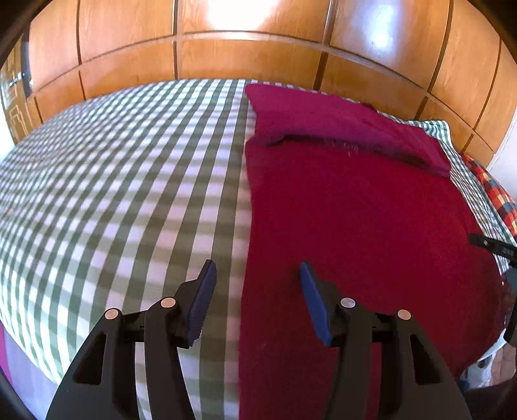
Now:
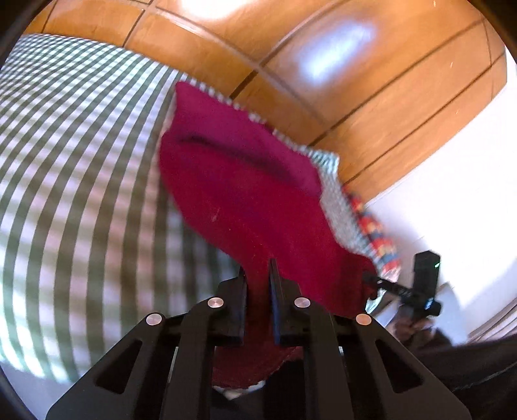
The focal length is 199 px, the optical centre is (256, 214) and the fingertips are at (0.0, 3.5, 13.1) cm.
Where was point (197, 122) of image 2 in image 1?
[286, 118]
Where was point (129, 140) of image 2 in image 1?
[204, 162]
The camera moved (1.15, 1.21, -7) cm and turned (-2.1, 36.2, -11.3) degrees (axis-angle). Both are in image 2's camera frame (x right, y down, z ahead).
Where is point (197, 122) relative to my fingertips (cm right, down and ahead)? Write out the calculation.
In image 1: (286, 118)
Lens distortion: too large to triangulate
Depth ≈ 27.8 cm
Right of the camera ≈ -9.2 cm
Down from the camera ≈ -14.4 cm
From the fingertips = (right, down, depth) - fingertips = (-9.2, -14.4, 27.8) - (0.0, 3.5, 13.1) = (-9.2, -17.9, 14.7) cm
Between the fingers? no
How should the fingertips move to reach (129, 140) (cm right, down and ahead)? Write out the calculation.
In image 1: (204, 162)
Lens distortion: too large to triangulate
Depth ≈ 20.3 cm
Right of the camera ≈ -16.3 cm
Down from the camera ≈ -9.5 cm
From the fingertips = (right, down, depth) - fingertips = (-16.3, -9.5, 20.3) - (0.0, 3.5, 13.1) = (-16.3, -13.0, 7.2) cm
Between the fingers? no
